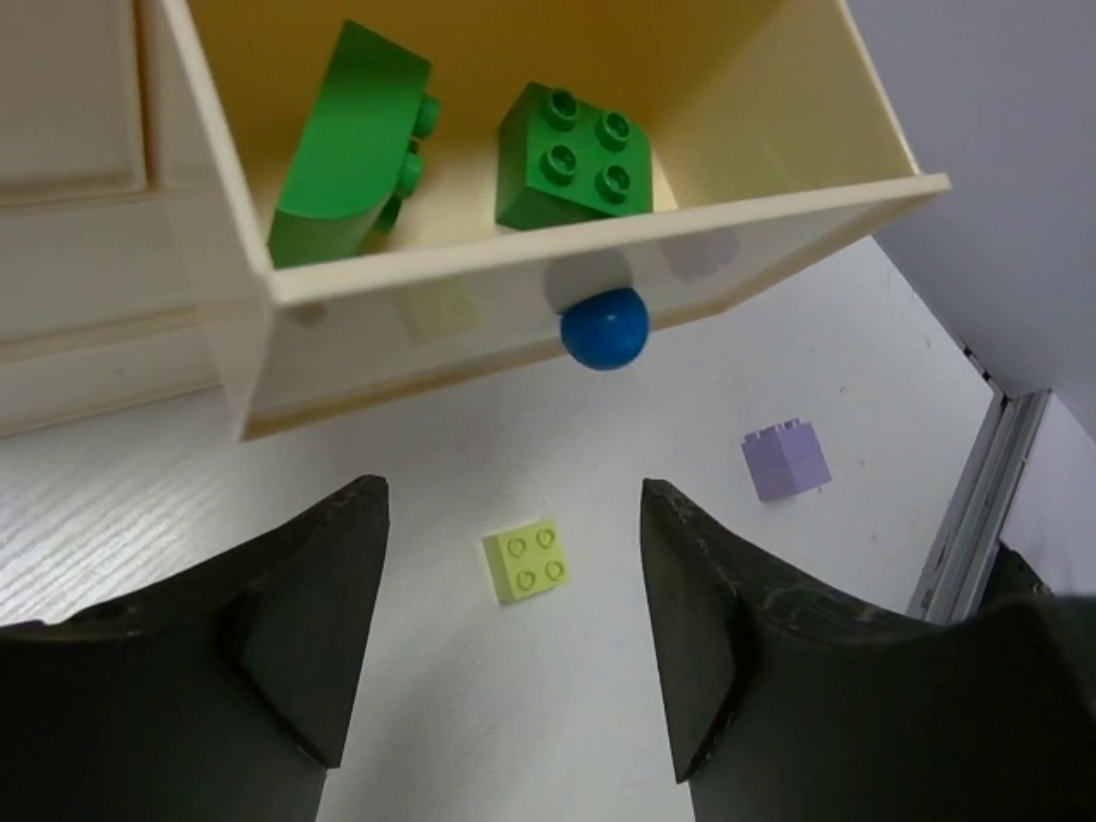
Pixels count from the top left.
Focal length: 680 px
Suppose something hits the purple lego near [786, 461] on the side opposite the blue knob. Does the purple lego near [786, 461] move left or right in the image? left
If the arm adds an item to the left end of the row formed by the purple lego near [786, 461] and the blue knob, which one does it go next to, the blue knob or the purple lego near [786, 461]? the blue knob
To crop the blue knob out of the photo while keeping the purple lego near [786, 461], which edge should you trim from: top or bottom? top
